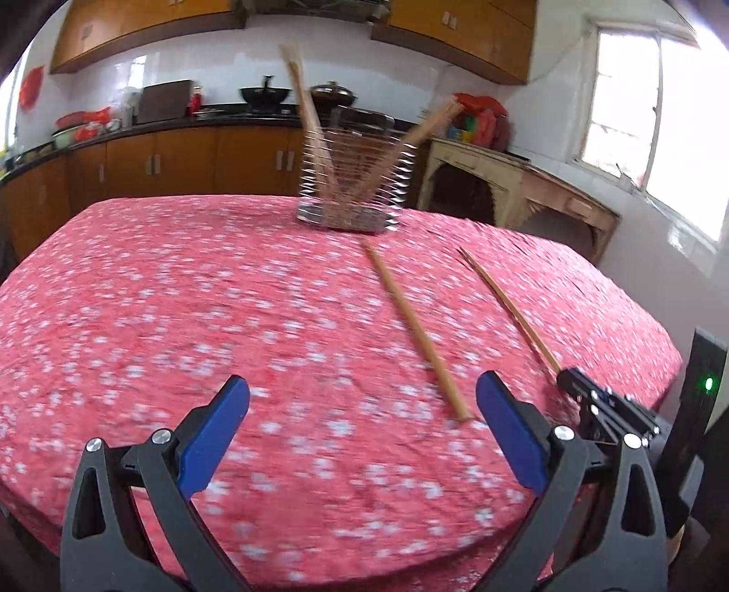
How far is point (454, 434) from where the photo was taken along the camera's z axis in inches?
5.89

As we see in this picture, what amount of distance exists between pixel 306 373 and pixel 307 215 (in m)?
0.25

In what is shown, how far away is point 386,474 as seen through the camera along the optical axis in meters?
0.12

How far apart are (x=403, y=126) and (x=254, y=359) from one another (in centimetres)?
207.5

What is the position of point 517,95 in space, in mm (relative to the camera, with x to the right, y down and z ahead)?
(1170, -1526, 1486)

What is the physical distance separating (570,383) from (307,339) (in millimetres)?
213

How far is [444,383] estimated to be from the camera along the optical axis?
17.9 cm

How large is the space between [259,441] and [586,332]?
14.93 inches

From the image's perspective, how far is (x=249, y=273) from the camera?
0.812 feet

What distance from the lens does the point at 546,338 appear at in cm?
25.2

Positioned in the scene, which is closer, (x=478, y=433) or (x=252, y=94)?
(x=478, y=433)

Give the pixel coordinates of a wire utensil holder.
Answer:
(353, 182)

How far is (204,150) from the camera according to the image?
44.10 inches

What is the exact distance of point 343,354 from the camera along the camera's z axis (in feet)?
0.62

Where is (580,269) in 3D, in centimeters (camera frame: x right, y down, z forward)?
(51.2, -6.3, 51.8)

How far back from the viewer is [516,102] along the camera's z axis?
1.52 metres

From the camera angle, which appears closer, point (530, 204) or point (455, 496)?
point (455, 496)

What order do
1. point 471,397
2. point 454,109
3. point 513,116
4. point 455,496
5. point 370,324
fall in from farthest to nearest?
point 513,116
point 454,109
point 370,324
point 471,397
point 455,496
